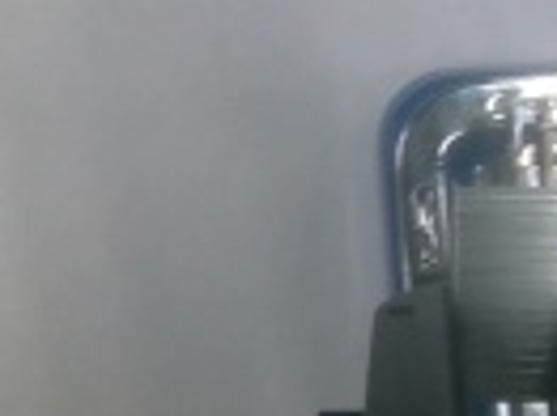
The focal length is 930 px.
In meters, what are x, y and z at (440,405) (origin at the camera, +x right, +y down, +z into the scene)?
(0.014, 0.017, 0.076)

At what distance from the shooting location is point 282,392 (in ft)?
0.64

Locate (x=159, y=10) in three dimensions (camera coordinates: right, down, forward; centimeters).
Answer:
(-2.3, -3.9, 19.8)

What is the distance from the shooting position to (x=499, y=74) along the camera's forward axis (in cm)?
18.7

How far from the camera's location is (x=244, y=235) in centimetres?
19.6

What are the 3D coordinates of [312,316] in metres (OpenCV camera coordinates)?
(0.008, 0.023, 0.195)

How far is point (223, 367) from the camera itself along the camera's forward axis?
0.20 metres

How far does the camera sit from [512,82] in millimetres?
174

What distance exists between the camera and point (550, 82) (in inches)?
6.82

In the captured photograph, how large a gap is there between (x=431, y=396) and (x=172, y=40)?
0.438ft

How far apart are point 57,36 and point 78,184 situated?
0.03m

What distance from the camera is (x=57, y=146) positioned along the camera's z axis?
20.1 cm

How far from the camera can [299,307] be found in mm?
195

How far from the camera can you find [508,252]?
0.317 ft
